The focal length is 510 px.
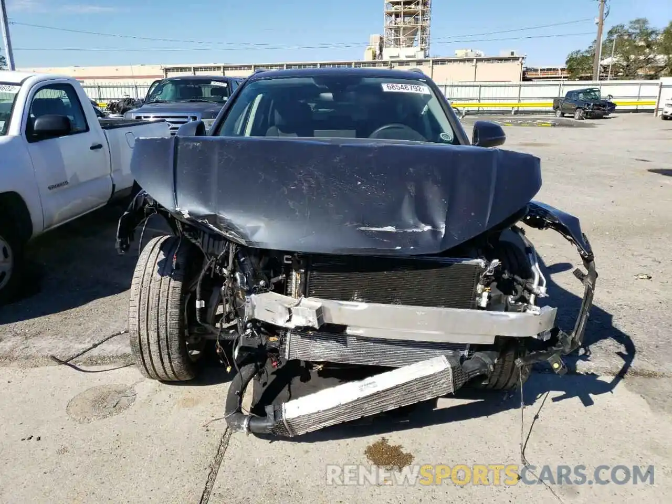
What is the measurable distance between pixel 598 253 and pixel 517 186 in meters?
4.09

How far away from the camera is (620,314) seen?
4332 millimetres

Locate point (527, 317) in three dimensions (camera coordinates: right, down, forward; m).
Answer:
(0.87, 0.30, 2.33)

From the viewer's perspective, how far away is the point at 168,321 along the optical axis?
2826 mm

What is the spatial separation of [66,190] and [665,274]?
20.1 ft

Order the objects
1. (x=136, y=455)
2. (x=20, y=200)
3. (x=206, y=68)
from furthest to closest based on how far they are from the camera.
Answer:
(x=206, y=68), (x=20, y=200), (x=136, y=455)

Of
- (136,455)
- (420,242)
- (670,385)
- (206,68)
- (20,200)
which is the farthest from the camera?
(206,68)

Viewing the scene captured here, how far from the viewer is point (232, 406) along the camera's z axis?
2.63 metres

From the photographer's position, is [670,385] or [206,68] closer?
[670,385]

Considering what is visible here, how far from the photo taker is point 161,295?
111 inches

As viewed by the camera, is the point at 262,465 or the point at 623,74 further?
the point at 623,74

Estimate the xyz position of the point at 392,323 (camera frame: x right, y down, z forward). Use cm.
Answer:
(25, 32, 230)

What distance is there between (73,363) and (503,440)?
112 inches

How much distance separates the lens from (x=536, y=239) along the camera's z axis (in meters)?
6.48

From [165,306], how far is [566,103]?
109 feet

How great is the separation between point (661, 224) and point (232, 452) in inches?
269

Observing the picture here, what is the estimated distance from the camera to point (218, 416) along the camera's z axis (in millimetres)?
2973

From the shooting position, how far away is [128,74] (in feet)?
228

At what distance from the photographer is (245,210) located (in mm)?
2367

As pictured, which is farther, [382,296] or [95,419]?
[95,419]

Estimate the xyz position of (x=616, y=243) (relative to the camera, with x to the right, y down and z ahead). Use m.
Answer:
(3.42, -0.10, 6.27)

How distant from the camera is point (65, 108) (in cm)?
556

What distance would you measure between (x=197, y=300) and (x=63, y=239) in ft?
14.1
